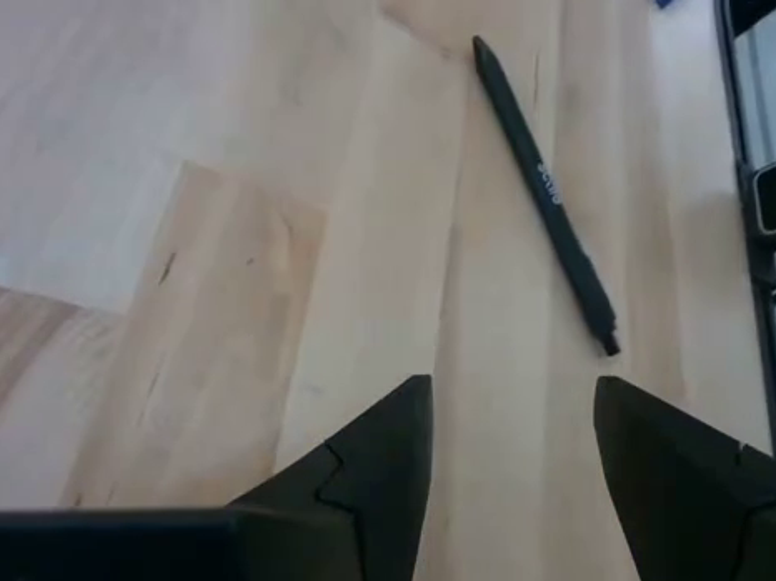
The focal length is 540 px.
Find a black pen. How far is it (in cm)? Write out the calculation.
Pixel: (575, 263)
Endpoints: (475, 37), (616, 353)
Size in the image = sqrt((616 - 475)^2 + (353 - 37)^2) = 346 px
Physical size: about 14.5 cm
Depth = focal length * physical size / size in the image = 540 * 14.5 / 346 = 22.6 cm
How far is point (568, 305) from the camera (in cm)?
21.8
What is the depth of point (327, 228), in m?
0.171
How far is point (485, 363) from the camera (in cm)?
18.8
